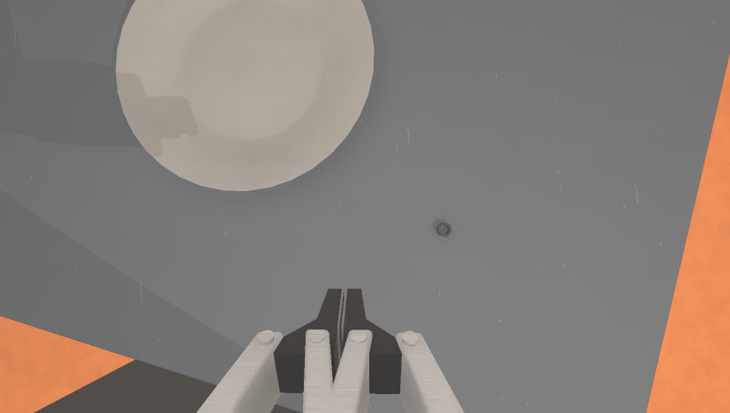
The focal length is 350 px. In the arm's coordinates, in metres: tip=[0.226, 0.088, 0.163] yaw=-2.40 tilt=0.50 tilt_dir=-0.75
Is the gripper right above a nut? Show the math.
Nut: at (448, 229)
Where the gripper would land: (371, 257)
Gap right in the picture ~ 0.075 m
Gap up in the picture ~ 0.027 m
Picture right, in the arm's axes = (cos(yaw), sin(yaw)) = (cos(-2.40), sin(-2.40)) = (-0.737, -0.675)
Picture up, in the arm's axes = (-sin(yaw), cos(yaw)) = (0.675, -0.737)
Move = gap right * picture right + gap up * picture up = 0.075 * (-0.737, -0.675) + 0.027 * (0.675, -0.737) = (-0.037, -0.071) m
New position = tip + move = (0.226, 0.088) + (-0.037, -0.071) = (0.189, 0.017) m
Length of the move = sqrt((-0.037)**2 + (-0.071)**2) = 0.080 m
Lined up (within 0.02 m)? 0.080 >= 0.02, so no
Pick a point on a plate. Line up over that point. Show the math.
Plate: at (244, 85)
Where the gripper would land: (371, 257)
Gap right in the picture ~ -0.131 m
Gap up in the picture ~ 0.175 m
Picture right, in the arm's axes = (cos(yaw), sin(yaw)) = (cos(-2.40), sin(-2.40)) = (-0.737, -0.675)
Picture up, in the arm's axes = (-sin(yaw), cos(yaw)) = (0.675, -0.737)
Move = gap right * picture right + gap up * picture up = -0.131 * (-0.737, -0.675) + 0.175 * (0.675, -0.737) = (0.215, -0.041) m
New position = tip + move = (0.226, 0.088) + (0.215, -0.041) = (0.441, 0.047) m
Length of the move = sqrt(0.215**2 + (-0.041)**2) = 0.219 m
Lined up before moving (within 0.02 m)? 0.219 >= 0.02, so no
